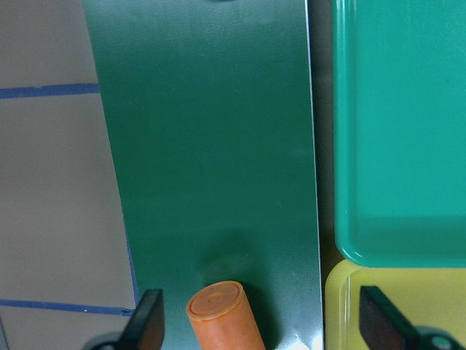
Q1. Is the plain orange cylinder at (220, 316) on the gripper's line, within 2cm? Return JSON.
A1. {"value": false}

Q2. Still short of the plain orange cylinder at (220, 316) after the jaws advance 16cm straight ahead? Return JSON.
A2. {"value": false}

